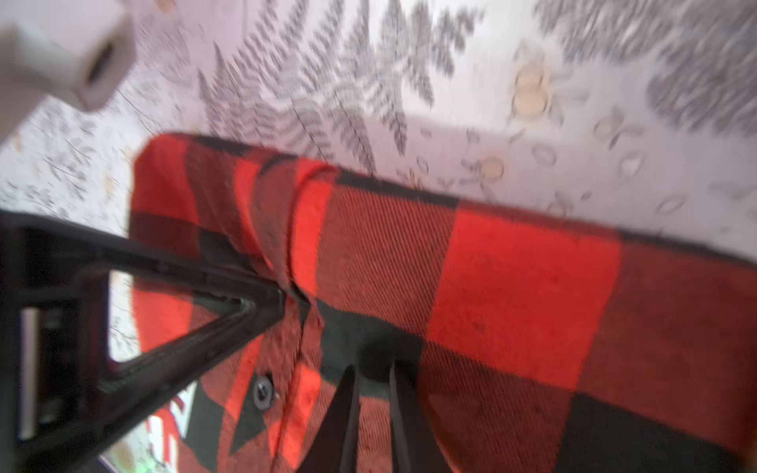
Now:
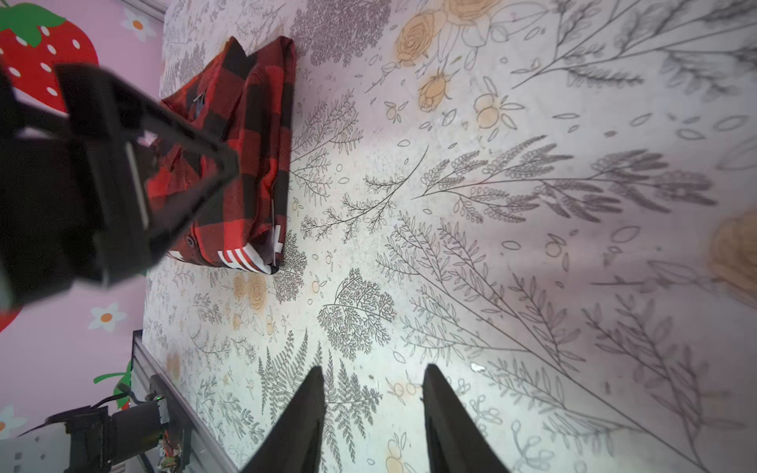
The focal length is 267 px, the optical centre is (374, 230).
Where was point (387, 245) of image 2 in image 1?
out of view
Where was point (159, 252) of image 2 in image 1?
moved
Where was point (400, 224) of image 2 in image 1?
out of view
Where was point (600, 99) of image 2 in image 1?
out of view
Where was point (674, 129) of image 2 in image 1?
out of view
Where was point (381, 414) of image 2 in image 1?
out of view
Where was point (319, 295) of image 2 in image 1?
out of view
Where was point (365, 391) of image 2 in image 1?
out of view
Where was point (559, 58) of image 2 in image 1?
out of view
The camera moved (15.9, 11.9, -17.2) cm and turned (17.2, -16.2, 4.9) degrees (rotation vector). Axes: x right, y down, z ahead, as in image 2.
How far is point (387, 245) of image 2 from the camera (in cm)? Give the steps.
In image 1: out of view, so can't triangulate
Depth ≈ 17.3 cm
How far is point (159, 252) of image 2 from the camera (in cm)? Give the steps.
In image 1: it moved, so can't triangulate
Depth ≈ 10.8 cm
